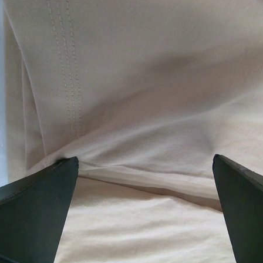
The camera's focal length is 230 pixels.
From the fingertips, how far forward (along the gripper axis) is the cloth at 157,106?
1.2 cm
